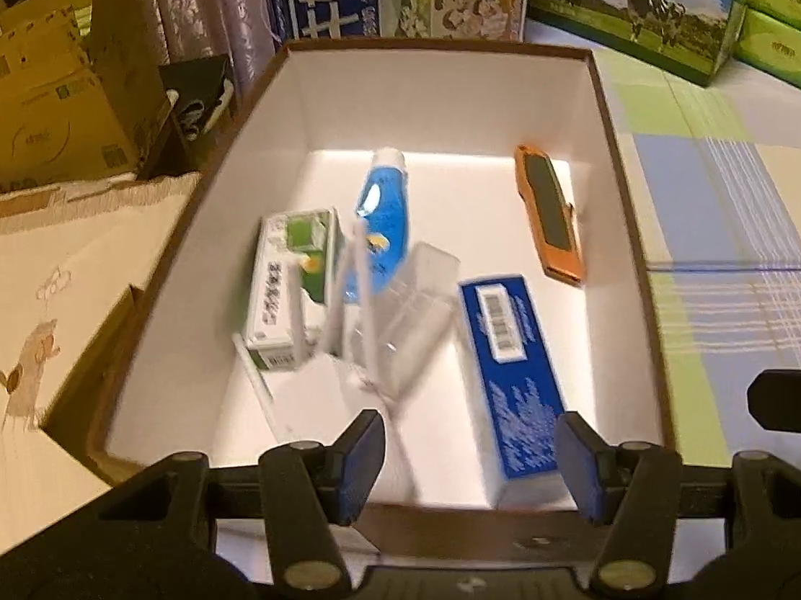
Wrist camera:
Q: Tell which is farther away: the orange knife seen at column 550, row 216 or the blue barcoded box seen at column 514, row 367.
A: orange knife
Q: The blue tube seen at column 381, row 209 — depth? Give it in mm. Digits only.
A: 406
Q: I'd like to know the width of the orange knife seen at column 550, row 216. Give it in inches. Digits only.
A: 1.5
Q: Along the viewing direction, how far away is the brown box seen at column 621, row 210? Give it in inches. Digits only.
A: 11.0
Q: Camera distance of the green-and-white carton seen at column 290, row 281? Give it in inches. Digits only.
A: 13.5
